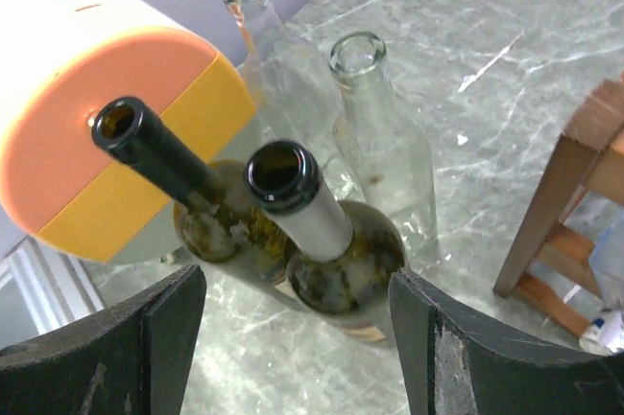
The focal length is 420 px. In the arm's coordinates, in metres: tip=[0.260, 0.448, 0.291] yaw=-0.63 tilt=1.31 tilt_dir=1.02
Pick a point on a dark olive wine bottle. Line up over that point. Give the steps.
Dark olive wine bottle: at (346, 261)
Where the gripper would land: (391, 363)
Gap right in the image ≈ 0.005 m (as if seen from straight overhead; perspective puts the point's pixel left of the landing spot)
Gap up in the image ≈ 0.027 m
Image right, in the arm's axes = (cos(yaw), sin(yaw)) = (cos(-0.63), sin(-0.63)) = (0.808, -0.589)
Image up, in the arm's axes = (-sin(yaw), cos(yaw)) = (0.589, 0.808)
Move = gap right × image right + gap up × image up = 0.005 × (0.808, -0.589) + 0.027 × (0.589, 0.808) = (0.020, 0.019) m
New position = tip + move = (0.260, 0.448) + (0.020, 0.019) = (0.280, 0.467) m
Distance to move = √(0.020² + 0.019²) = 0.028 m
Lined up to begin with (within 0.02 m)? 0.028 ≥ 0.02, so no
